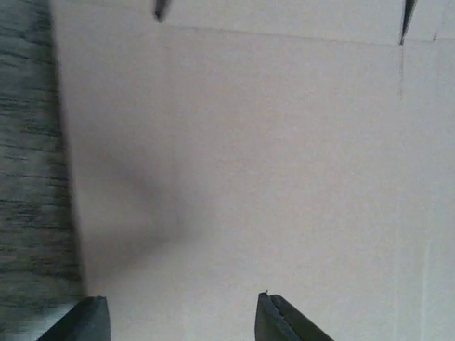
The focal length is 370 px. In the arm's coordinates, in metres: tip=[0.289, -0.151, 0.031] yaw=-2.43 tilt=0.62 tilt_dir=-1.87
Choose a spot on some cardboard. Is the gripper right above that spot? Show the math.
Cardboard: pixel (256, 137)
Where the gripper would land: (148, 290)
Gap right in the image ≈ 0.040 m
Gap up in the image ≈ 0.048 m
Image right, in the arm's axes = (cos(yaw), sin(yaw)) = (cos(-2.43), sin(-2.43)) = (-0.757, -0.653)
Image up, in the arm's axes = (-sin(yaw), cos(yaw)) = (0.653, -0.757)
Move = gap right · image right + gap up · image up = 0.040 · (-0.757, -0.653) + 0.048 · (0.653, -0.757) = (0.001, -0.062) m
Target = tip + move = (0.289, -0.151) + (0.001, -0.062) = (0.290, -0.213) m
Distance to move = √(0.001² + (-0.062)²) = 0.062 m
Lined up (within 0.02 m)? 0.062 ≥ 0.02, so no
